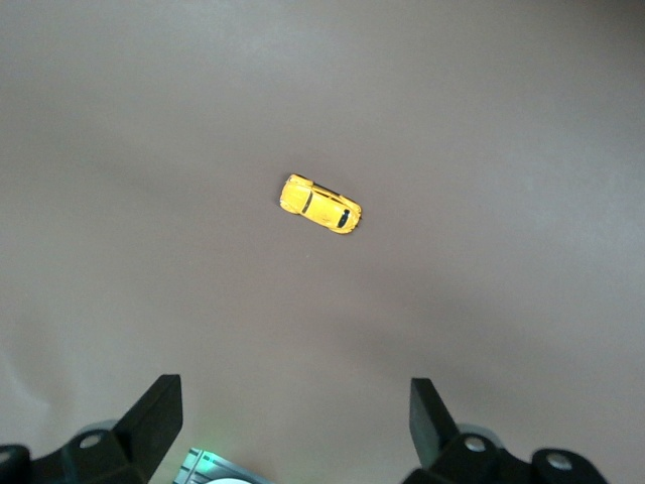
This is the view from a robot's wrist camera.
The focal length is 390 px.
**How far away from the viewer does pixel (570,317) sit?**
542 mm.

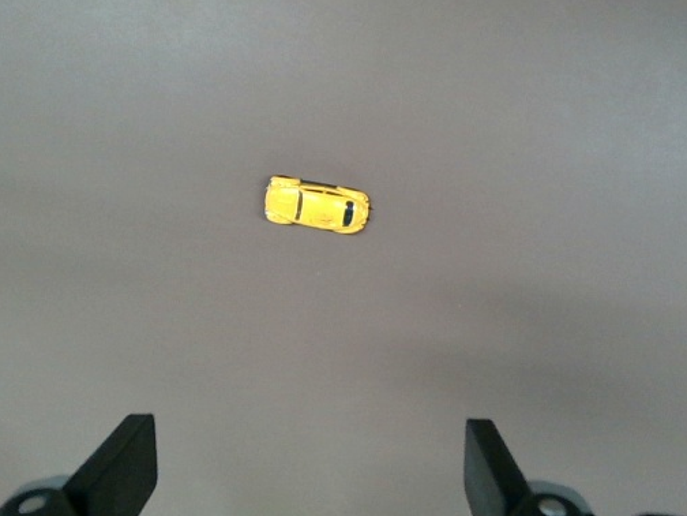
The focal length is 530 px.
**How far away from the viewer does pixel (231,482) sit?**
645 mm.

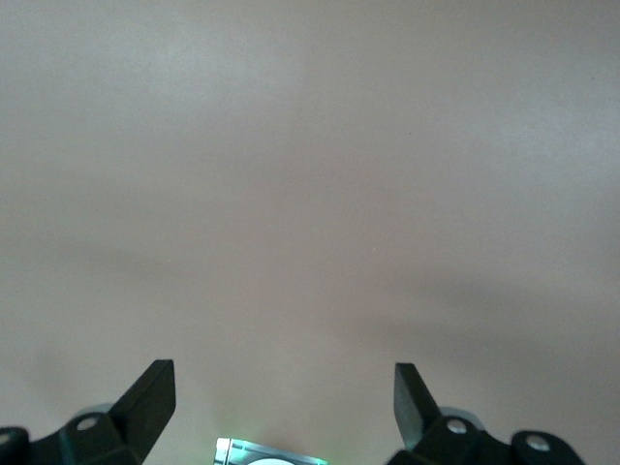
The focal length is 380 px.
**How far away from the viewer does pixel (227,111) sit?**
531 mm.

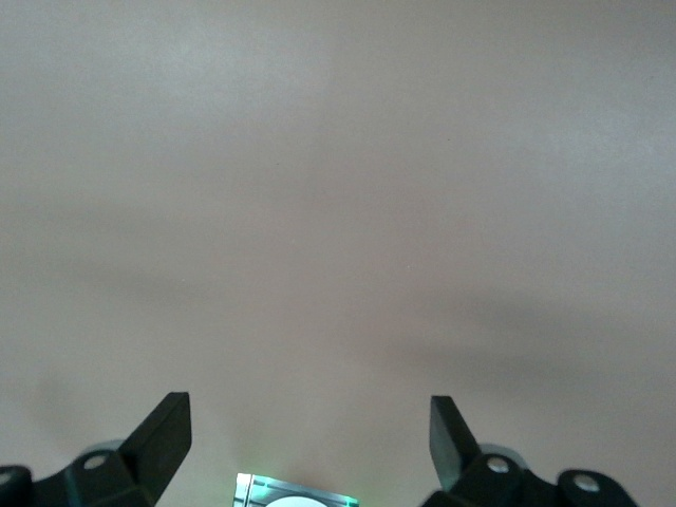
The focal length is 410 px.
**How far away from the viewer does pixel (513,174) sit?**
516 mm.

